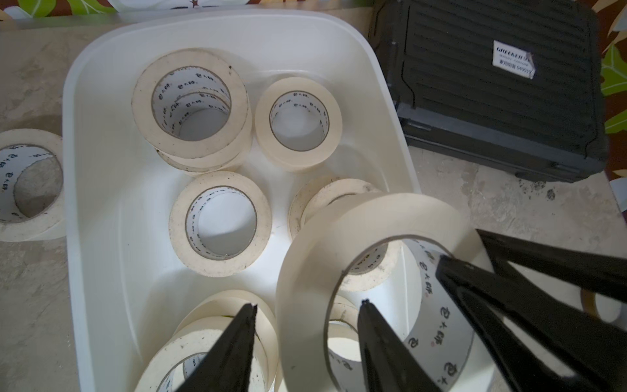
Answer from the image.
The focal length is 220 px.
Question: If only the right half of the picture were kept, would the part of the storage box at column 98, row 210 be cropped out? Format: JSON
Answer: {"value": "yes"}

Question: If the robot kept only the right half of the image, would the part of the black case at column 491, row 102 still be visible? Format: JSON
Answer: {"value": "yes"}

